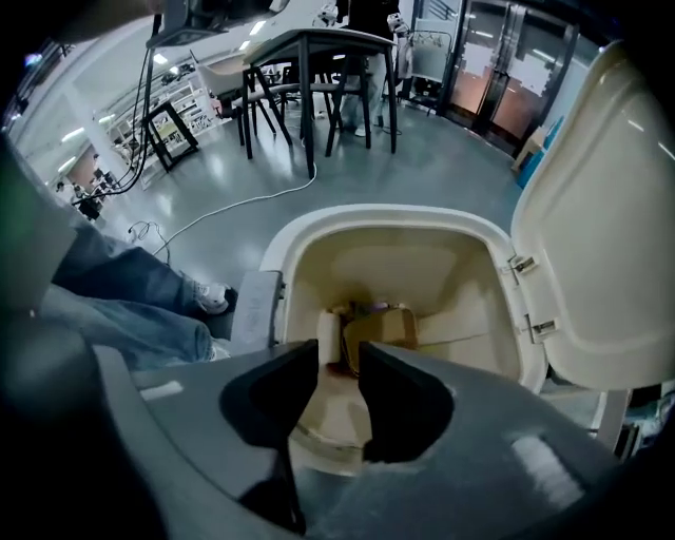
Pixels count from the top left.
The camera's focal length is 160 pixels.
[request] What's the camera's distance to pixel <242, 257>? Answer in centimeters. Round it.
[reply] Pixel <242, 257> sits about 63 cm away.
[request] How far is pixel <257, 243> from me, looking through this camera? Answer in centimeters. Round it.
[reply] That's 66 cm.
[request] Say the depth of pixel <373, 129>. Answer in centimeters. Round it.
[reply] Close to 130 cm.
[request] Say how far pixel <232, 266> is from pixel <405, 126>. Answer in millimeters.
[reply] Just about 2189 mm.
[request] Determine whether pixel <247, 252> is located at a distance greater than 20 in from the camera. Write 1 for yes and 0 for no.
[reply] 1
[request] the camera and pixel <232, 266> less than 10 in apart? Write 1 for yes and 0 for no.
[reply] 0
